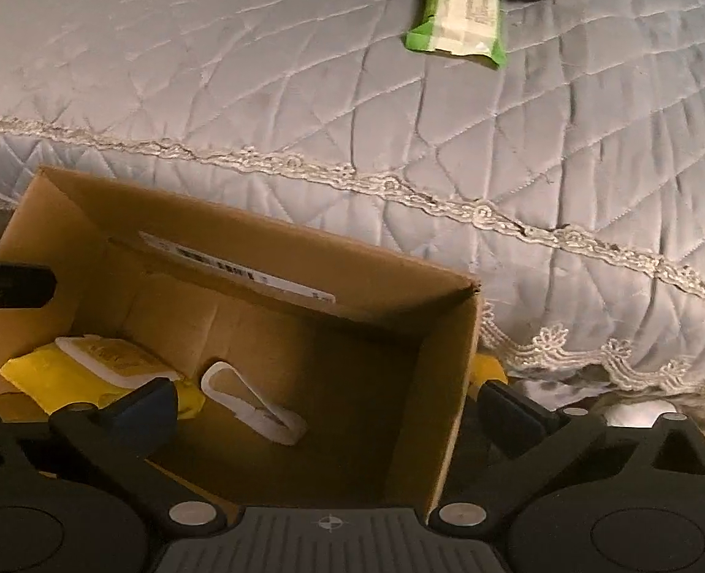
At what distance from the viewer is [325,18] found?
0.897 feet

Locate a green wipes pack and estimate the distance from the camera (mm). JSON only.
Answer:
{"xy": [458, 11], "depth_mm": 248}

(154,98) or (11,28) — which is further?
(11,28)

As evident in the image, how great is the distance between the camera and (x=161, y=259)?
0.271 meters

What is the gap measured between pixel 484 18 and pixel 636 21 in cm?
16.3

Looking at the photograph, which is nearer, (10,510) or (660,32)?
(10,510)

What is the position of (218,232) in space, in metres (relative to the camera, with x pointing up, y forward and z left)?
(0.026, 0.210, 0.063)

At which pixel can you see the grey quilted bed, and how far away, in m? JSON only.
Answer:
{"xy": [212, 49], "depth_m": 0.266}

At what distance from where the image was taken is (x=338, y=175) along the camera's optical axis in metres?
0.246

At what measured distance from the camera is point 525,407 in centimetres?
11.5

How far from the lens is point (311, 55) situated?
10.25 inches

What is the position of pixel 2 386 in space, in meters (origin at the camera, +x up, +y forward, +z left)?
(-0.062, 0.210, 0.206)

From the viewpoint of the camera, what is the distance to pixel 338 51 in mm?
261

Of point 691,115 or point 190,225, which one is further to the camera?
point 691,115

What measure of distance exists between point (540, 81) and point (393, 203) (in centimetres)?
12.7

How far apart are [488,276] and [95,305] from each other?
253mm

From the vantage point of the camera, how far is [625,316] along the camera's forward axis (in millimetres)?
235

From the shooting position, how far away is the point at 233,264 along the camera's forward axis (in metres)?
0.238

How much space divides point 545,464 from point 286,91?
0.242 meters
